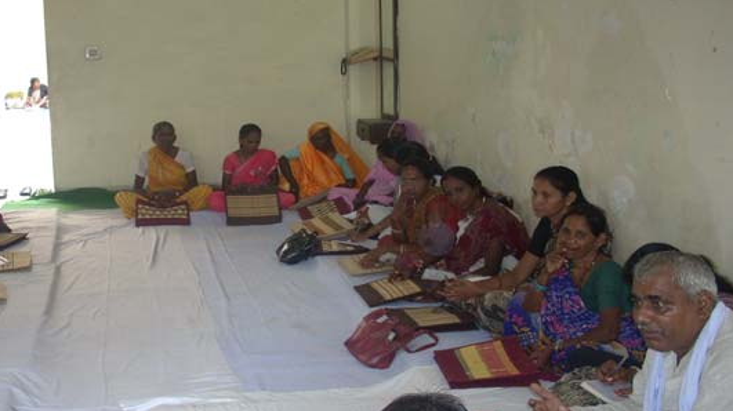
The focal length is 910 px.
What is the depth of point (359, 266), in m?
5.605
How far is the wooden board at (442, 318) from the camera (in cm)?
457.4
